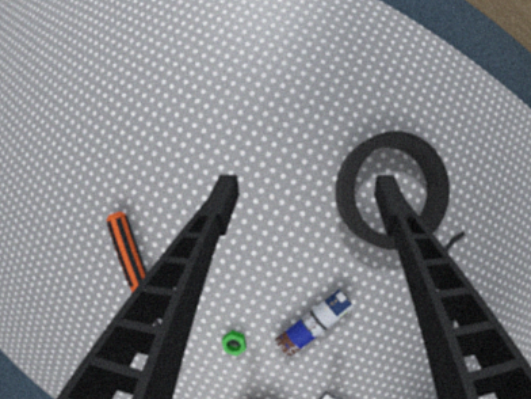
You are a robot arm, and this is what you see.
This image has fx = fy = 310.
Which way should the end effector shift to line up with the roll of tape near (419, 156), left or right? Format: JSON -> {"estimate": "right"}
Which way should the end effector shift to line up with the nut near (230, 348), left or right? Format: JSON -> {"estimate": "left"}
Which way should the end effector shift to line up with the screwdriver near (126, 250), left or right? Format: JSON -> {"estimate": "left"}
